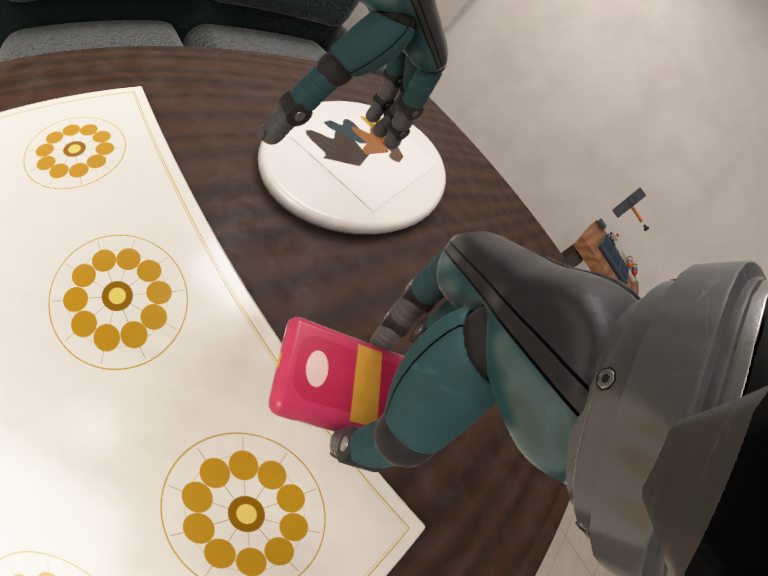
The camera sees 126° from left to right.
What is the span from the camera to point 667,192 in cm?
162.8

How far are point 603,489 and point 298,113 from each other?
0.698 ft

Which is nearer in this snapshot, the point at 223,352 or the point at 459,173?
the point at 223,352

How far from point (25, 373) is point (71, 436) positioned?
6.4cm

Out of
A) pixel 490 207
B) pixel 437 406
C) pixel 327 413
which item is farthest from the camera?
pixel 490 207

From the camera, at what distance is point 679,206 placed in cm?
159.8

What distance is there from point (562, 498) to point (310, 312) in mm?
463

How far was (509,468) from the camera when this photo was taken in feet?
1.306

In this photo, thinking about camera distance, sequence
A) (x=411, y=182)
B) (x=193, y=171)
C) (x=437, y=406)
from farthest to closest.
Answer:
(x=411, y=182), (x=193, y=171), (x=437, y=406)

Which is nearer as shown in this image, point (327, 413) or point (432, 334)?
point (432, 334)

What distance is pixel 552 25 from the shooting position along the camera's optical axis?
1.712 m

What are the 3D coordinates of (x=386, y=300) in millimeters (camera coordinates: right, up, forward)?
(3, -16, 437)

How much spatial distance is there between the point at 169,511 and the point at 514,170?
100.52 inches

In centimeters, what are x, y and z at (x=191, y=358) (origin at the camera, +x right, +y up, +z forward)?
(-16.1, -5.9, 25.9)

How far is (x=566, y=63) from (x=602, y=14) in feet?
1.549

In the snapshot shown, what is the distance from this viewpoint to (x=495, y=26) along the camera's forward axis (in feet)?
6.423

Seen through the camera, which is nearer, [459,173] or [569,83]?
[459,173]

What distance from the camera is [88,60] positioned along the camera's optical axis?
0.340 m

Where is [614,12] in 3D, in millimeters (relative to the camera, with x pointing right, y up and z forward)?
(1490, 1781, 1409)

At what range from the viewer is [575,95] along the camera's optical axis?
1.817 m

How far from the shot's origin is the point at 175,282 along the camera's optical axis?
0.930ft

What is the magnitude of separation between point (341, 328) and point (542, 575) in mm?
1708

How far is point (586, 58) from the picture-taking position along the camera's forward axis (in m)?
1.670
